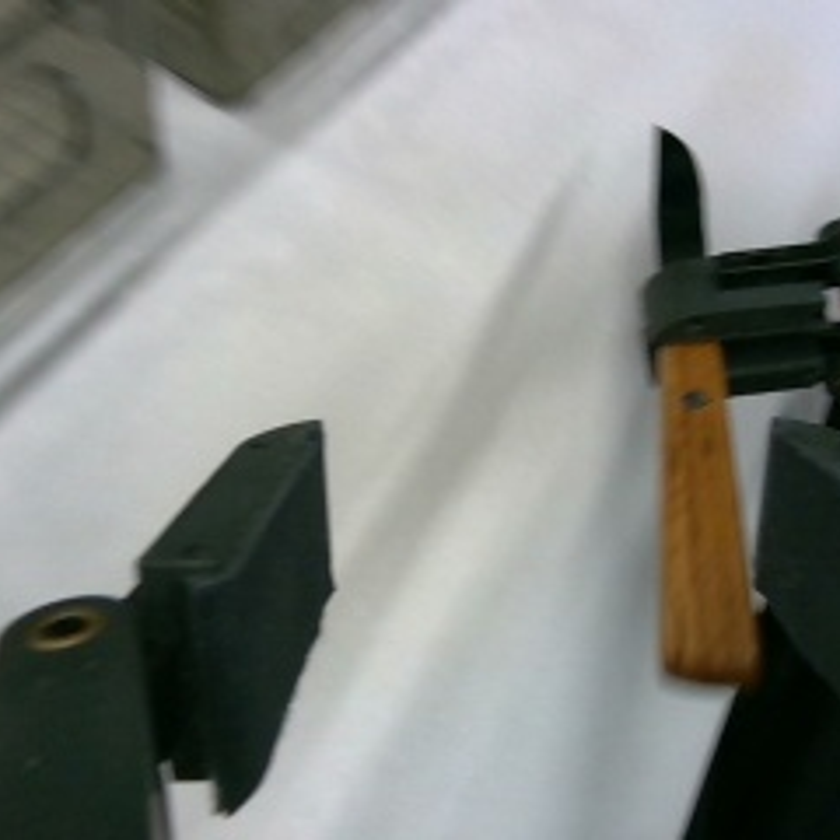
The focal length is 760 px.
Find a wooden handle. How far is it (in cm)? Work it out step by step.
Pixel: (712, 635)
Opposite edges: (664, 515), (741, 514)
Size in pixels = √((741 - 664)² + (515 - 514)²) = 77 px
Actual size ≈ 1.5 cm
Depth = focal length · actual size / size in pixels = 760 · 1.5 / 77 = 14.8 cm
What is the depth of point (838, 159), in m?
0.347
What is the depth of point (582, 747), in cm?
20.9
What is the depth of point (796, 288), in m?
0.172
